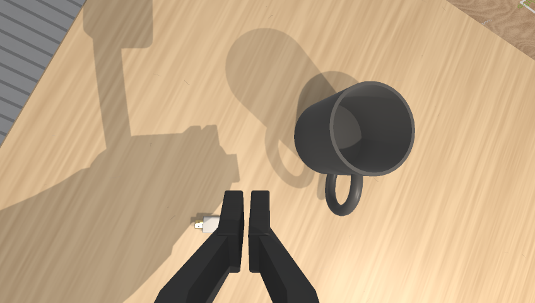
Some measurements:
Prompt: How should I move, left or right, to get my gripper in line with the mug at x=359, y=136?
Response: Going by the photo, right.

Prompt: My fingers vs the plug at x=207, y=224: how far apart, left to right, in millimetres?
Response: 45 mm to the left, approximately.

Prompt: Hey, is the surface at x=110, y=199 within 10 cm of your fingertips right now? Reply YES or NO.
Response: NO

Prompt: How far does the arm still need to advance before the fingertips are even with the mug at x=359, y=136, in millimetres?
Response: Something like 188 mm.

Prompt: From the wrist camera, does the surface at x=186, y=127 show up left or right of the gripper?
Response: I'd say left.

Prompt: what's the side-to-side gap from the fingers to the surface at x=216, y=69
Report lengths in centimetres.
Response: Something like 3.9 cm to the left.

